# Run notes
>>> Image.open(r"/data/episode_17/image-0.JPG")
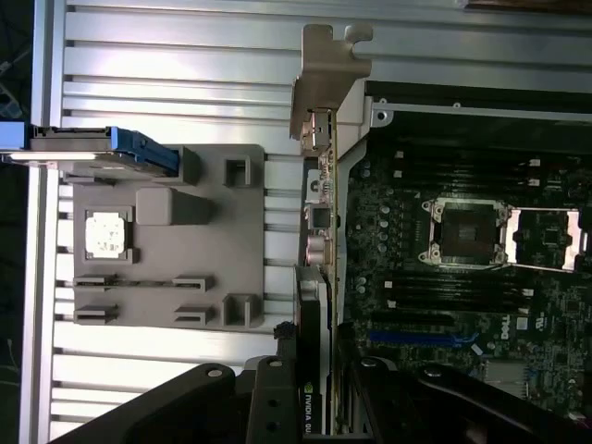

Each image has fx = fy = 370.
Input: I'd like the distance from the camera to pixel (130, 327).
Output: Approximately 0.426 meters.
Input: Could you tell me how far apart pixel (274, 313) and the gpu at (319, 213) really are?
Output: Approximately 0.291 meters.
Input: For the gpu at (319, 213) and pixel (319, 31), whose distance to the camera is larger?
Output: The gpu at (319, 213).
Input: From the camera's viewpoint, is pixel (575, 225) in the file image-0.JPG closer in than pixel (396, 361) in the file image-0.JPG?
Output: Yes.
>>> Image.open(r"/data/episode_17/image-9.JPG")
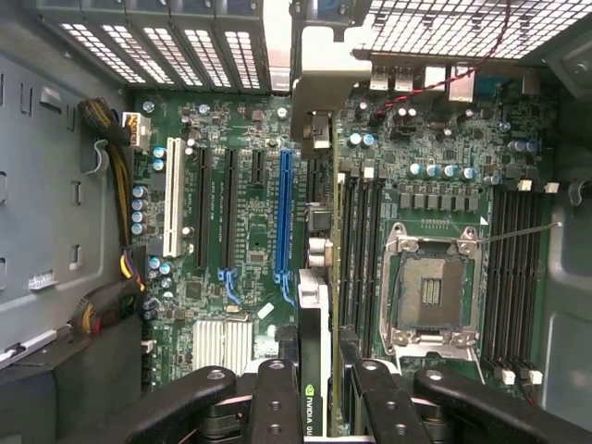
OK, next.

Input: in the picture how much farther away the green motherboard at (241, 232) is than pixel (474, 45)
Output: Approximately 0.052 meters.
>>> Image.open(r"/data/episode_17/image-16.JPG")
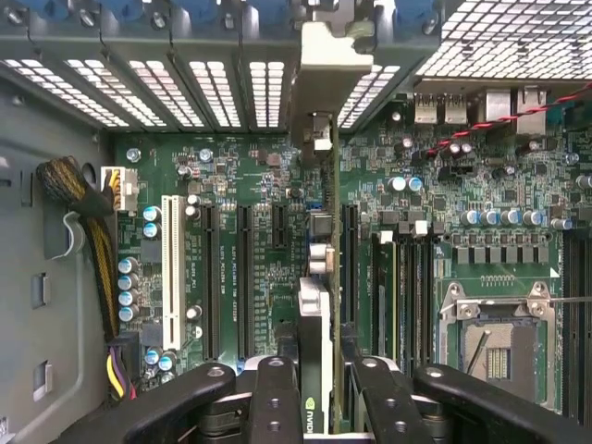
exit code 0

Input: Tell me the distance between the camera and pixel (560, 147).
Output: Approximately 0.232 meters.
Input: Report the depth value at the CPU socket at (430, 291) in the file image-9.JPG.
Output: Approximately 0.280 meters.
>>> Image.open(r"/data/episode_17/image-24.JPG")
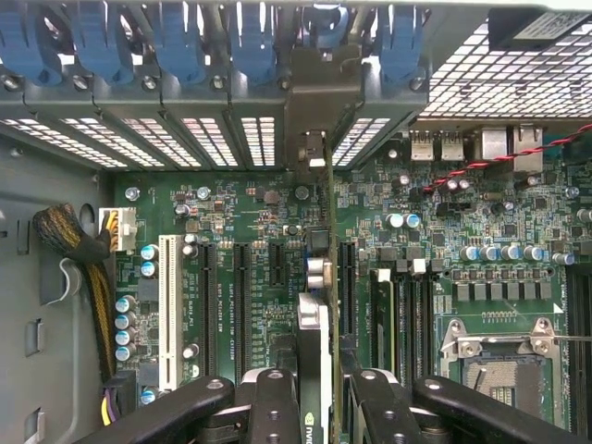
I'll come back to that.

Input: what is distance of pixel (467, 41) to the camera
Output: Approximately 0.117 meters.
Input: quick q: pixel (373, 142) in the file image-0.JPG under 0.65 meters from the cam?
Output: Yes.
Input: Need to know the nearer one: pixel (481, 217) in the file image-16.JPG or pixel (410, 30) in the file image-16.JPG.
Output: Pixel (410, 30) in the file image-16.JPG.
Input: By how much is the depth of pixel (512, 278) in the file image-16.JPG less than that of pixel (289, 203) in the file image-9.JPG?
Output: 0.044 meters.
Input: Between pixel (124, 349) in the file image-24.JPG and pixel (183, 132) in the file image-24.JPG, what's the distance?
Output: Approximately 0.138 meters.
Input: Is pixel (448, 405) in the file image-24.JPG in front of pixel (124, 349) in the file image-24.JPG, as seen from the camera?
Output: Yes.
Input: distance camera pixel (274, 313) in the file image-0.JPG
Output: Approximately 0.423 meters.
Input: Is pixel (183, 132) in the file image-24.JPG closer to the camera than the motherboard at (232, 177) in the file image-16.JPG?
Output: Yes.
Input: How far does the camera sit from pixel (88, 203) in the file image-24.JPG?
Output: Approximately 0.199 meters.
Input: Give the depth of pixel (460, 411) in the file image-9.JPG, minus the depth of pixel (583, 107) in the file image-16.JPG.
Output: -0.126 meters.
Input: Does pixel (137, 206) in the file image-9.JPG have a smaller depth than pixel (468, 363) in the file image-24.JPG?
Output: No.
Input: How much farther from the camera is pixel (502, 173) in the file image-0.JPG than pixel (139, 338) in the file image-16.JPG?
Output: 0.177 meters.
